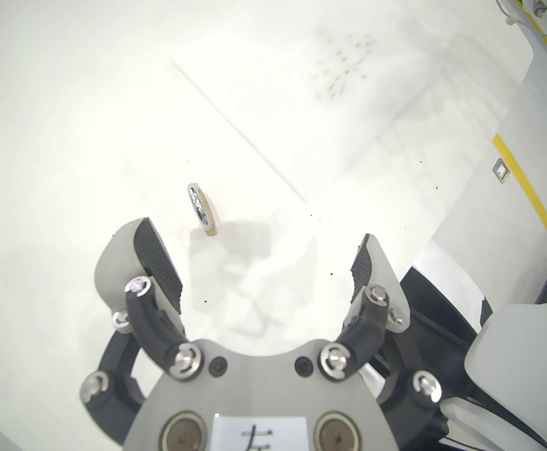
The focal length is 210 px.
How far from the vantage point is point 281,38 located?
0.696 feet

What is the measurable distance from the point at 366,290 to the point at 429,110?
11.76 inches

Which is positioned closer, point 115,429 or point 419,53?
point 115,429

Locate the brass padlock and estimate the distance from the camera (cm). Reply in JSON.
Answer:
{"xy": [203, 208], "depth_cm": 13.8}

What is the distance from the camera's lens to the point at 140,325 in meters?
0.067

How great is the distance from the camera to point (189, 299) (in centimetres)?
19.2

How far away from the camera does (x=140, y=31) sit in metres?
0.186

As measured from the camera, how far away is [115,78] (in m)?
0.182

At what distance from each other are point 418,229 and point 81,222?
0.360 m

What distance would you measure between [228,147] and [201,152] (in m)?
0.026

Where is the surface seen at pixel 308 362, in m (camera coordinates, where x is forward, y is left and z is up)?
(0.061, -0.013, -0.042)

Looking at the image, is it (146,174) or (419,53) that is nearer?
(146,174)

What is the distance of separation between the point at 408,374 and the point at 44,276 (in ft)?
0.872

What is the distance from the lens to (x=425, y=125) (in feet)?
0.819

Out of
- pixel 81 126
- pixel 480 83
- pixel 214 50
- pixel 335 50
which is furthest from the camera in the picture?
pixel 480 83

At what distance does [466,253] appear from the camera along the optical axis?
0.685m

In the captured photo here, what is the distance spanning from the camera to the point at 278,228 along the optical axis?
21.0 centimetres

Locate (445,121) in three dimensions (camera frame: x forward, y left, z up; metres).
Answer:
(0.258, -0.241, 0.140)
